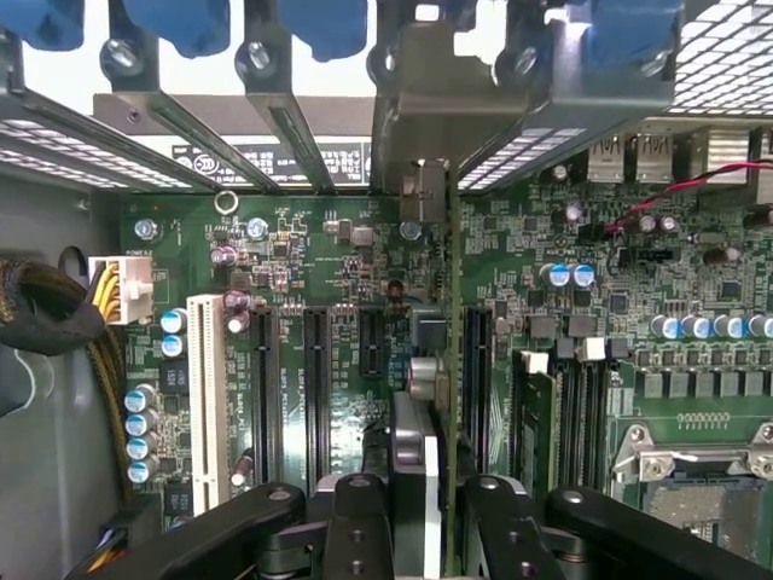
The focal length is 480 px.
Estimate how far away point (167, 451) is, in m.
0.184
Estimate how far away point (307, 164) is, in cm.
13.2
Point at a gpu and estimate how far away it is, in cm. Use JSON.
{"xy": [417, 399], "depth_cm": 14.0}
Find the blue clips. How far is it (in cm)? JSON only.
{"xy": [326, 25], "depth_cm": 6.4}
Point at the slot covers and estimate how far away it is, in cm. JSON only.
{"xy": [278, 122], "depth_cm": 8.9}
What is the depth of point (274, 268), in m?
0.181
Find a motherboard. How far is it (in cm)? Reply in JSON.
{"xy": [603, 351], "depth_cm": 17.1}
